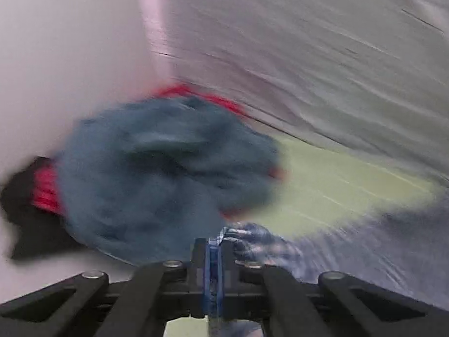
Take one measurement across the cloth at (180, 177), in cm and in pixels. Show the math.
Actual span ≈ 25.8 cm
Endpoints: (59, 188), (273, 170)
Span in pixels = √((273 - 59)² + (188 - 170)²) = 215 px
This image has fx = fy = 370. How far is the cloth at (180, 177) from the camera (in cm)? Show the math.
Distance from the camera = focal length · actual span / span in pixels = 370 · 25.8 / 215 = 44.4 cm
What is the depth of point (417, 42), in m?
0.411
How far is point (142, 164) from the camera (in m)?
0.415
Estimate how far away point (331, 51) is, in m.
0.504
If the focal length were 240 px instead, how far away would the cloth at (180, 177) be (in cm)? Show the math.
Distance from the camera = focal length · actual span / span in pixels = 240 · 25.8 / 215 = 28.8 cm
